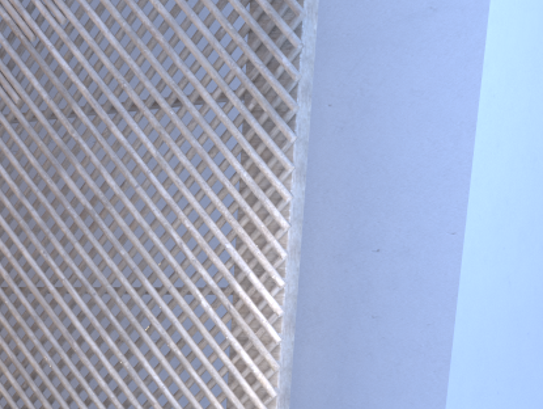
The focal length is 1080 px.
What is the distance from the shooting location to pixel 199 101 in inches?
202

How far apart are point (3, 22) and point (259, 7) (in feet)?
4.42

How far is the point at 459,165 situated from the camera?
5485mm

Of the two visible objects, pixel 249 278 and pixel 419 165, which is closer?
pixel 249 278

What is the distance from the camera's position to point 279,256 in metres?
4.74

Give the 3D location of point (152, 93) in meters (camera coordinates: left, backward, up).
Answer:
(0.52, -5.11, 0.44)

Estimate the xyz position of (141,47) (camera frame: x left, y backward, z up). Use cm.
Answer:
(56, -515, 62)

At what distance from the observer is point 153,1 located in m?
5.15

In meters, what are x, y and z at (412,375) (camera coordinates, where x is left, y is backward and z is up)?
(-0.70, -5.44, -0.80)

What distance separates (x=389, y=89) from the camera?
5737 millimetres

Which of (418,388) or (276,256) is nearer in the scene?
(276,256)

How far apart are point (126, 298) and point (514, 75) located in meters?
2.29

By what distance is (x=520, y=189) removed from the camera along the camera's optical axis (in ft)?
19.5

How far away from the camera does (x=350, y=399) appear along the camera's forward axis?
221 inches

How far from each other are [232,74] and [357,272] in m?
1.22

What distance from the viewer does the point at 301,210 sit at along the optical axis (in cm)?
494

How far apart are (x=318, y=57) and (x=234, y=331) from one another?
1657mm

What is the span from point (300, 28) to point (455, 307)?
1427 mm

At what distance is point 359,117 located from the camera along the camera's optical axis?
19.0ft

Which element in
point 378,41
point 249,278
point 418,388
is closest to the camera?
point 249,278

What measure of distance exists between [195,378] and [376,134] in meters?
1.57

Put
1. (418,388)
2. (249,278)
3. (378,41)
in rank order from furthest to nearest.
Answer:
(378,41), (418,388), (249,278)

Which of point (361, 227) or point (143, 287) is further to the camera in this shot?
point (361, 227)
